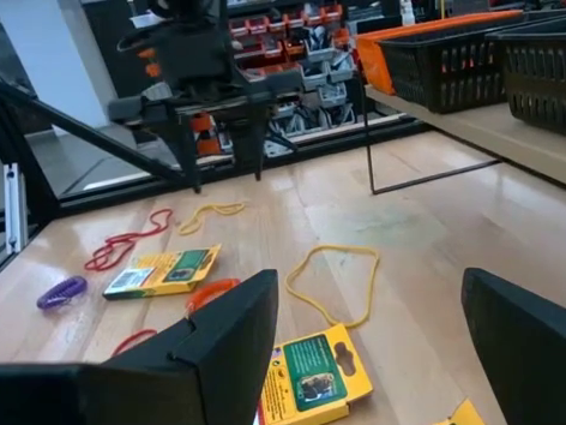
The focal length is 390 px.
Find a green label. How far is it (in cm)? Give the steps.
Pixel: (314, 376)
Edges: (290, 379), (335, 364)
Size in the image = sqrt((335 - 290)^2 + (379 - 364)^2) = 47 px
Real size ≈ 3.4 cm
Depth = focal length * real size / size in the image = 390 * 3.4 / 47 = 28.2 cm
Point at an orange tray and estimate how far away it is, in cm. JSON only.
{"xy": [371, 54], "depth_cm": 40.1}
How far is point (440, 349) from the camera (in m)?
0.29
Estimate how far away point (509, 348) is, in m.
0.08
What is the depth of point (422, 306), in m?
0.33
